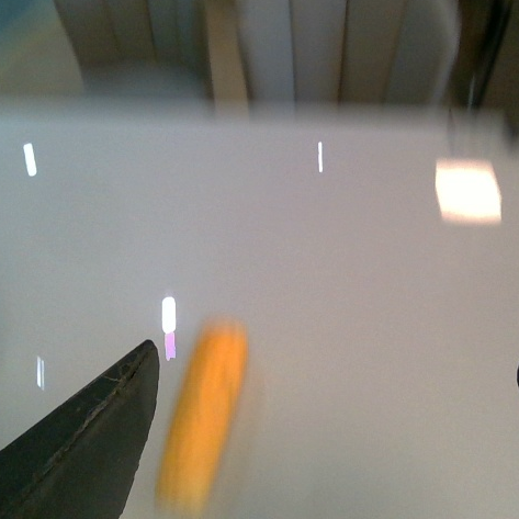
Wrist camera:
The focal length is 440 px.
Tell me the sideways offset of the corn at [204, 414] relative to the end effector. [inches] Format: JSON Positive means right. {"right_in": -3.3}
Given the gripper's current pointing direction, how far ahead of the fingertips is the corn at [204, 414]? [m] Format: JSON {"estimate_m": 0.160}
